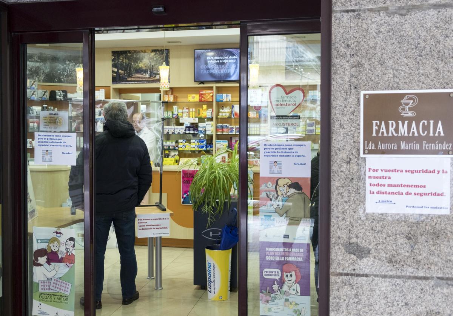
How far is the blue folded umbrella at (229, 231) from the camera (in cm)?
385.5
